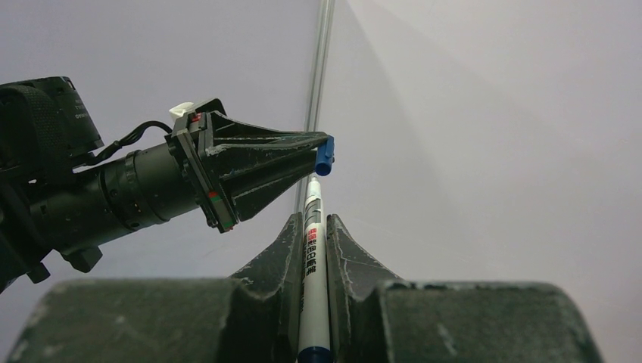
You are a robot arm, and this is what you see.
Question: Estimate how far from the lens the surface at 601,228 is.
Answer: approximately 60.1 cm

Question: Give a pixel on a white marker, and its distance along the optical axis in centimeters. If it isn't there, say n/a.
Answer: 312,258, 11.9 cm

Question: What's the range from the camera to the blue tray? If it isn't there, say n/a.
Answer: n/a

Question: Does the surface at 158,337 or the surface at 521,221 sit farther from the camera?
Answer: the surface at 521,221

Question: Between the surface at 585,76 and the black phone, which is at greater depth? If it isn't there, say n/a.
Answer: n/a

